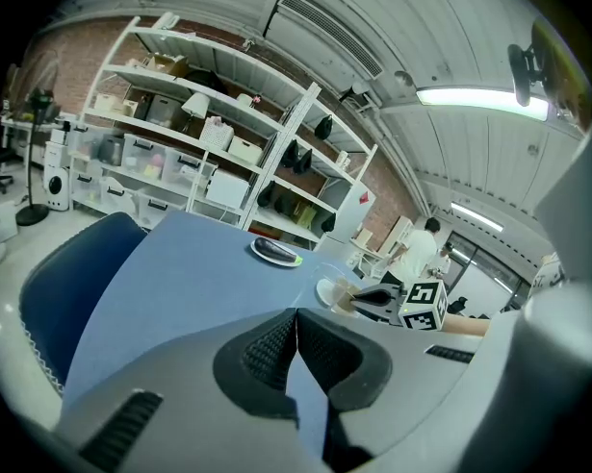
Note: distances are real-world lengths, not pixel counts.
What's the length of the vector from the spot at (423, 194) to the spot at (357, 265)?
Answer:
2.34 m
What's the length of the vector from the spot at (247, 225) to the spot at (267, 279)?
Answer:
1.14 m
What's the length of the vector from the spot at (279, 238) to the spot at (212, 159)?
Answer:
1.37 m
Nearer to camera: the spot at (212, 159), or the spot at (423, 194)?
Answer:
the spot at (212, 159)
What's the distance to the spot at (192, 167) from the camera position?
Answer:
0.89 m
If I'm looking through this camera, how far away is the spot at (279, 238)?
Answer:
2.14 m
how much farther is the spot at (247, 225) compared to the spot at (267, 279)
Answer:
1.05 m
